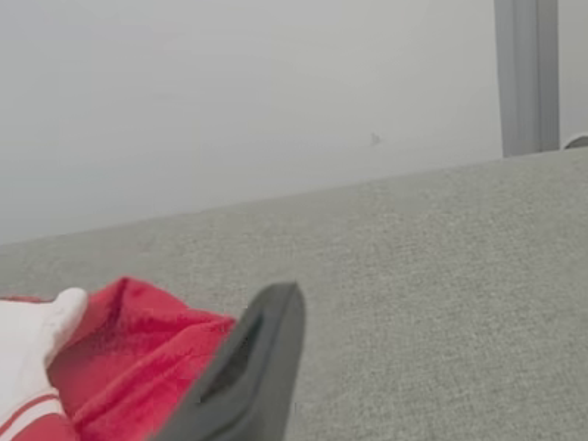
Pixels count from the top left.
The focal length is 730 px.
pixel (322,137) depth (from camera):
0.534 m
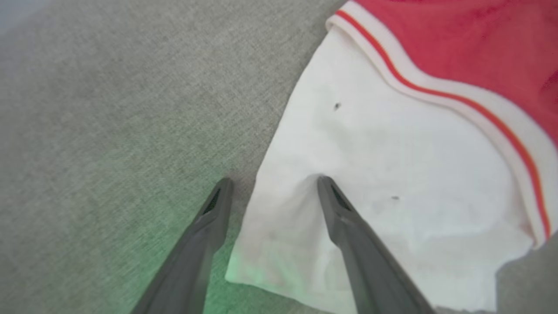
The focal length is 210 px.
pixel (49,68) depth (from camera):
0.113 m
